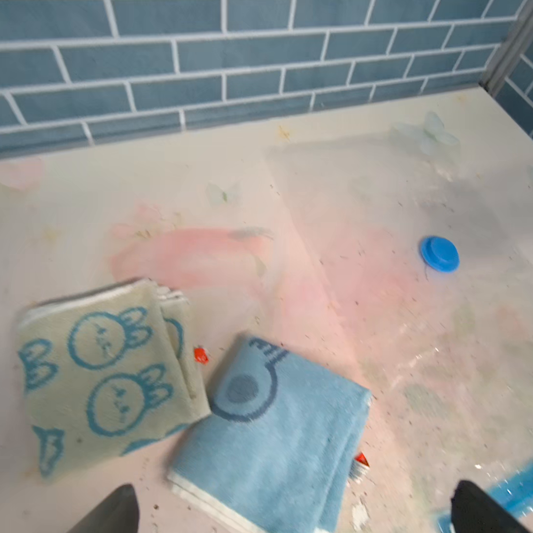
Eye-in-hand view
If someone wants to set a spoon beside the round blue valve cap at column 439, row 251 on the same side as the gripper, which side, right or left, in the camera's view should they use? left
If a curtain were drawn across the photo starting from the left edge, would the green bunny towel at column 102, row 345 be hidden before the centre is? yes
